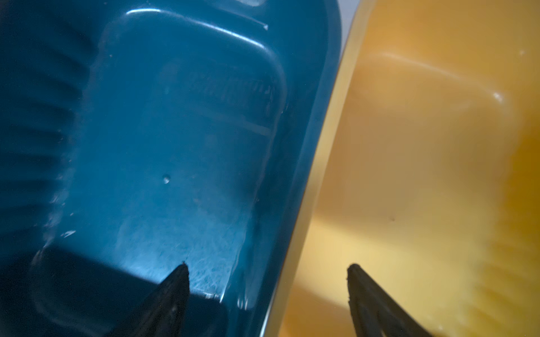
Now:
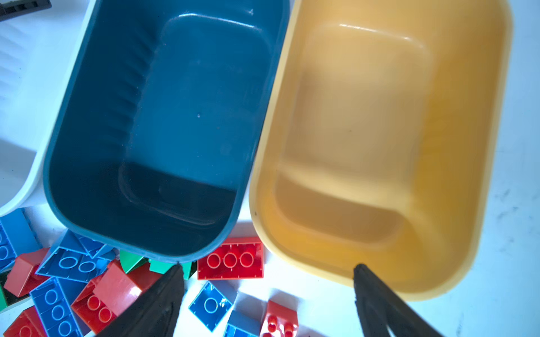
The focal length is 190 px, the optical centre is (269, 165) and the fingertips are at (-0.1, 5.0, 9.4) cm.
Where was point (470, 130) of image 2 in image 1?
out of view
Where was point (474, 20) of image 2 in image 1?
out of view
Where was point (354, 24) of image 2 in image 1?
[412, 57]
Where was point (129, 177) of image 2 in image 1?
[51, 273]
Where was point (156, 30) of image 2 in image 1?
[92, 31]
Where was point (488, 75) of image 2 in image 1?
out of view
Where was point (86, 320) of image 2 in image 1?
out of view
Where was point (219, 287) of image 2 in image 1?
out of view
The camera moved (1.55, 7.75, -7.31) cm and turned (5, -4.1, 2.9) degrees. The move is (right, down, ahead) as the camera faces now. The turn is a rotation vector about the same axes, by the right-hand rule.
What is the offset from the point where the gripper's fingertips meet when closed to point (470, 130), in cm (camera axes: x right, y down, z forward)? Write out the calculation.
In image 1: out of view, so can't triangulate
Depth ≈ 14.9 cm
Right of the camera ≈ 15.9 cm
Down from the camera ≈ -2.6 cm
From the fingertips = (right, down, depth) − fingertips = (15.9, -2.6, 14.9) − (-0.1, 5.0, 9.4) = (16.0, -7.6, 5.5) cm
Would the fingertips close on that exact spot? no
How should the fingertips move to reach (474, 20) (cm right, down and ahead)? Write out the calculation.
In image 1: out of view, so can't triangulate
Depth ≈ 15.8 cm
Right of the camera ≈ 17.2 cm
Down from the camera ≈ -11.5 cm
From the fingertips = (right, down, depth) − fingertips = (17.2, -11.5, 15.8) − (-0.1, 5.0, 9.4) = (17.3, -16.5, 6.4) cm
Would the fingertips close on that exact spot? no
